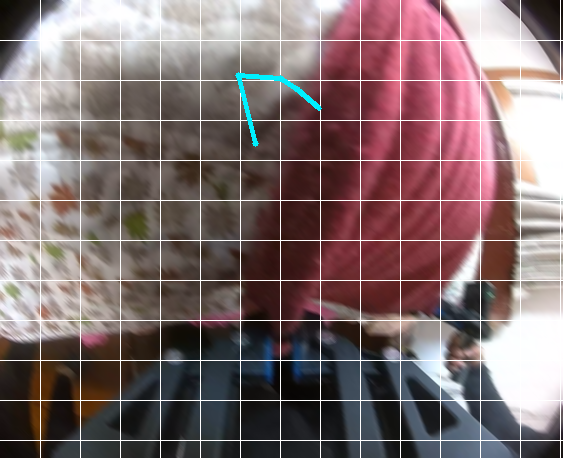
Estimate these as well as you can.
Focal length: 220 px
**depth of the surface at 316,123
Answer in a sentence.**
The distance from the camera to the surface at 316,123 is 5.6 centimetres.

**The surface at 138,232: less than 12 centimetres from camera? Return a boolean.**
True

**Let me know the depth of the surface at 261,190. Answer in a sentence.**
Measured from the camera, the surface at 261,190 is 7.6 centimetres away.

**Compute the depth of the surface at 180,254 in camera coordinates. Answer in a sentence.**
In camera coordinates, the surface at 180,254 has a depth of 8.2 centimetres.

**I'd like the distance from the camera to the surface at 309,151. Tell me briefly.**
The surface at 309,151 sits 6.1 centimetres from the camera.

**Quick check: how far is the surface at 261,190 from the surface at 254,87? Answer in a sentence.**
The surface at 254,87 lies at a distance from the surface at 261,190 of about 3.7 centimetres.

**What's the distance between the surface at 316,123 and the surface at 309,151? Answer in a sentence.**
Measured point to point, the surface at 316,123 and the surface at 309,151 are 0.9 centimetres apart.

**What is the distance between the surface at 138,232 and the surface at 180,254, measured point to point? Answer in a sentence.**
The vector from the surface at 138,232 to the surface at 180,254 has a length of 2.0 centimetres.

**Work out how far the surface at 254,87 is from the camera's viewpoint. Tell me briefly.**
The camera depth at the surface at 254,87 is 4.9 centimetres.

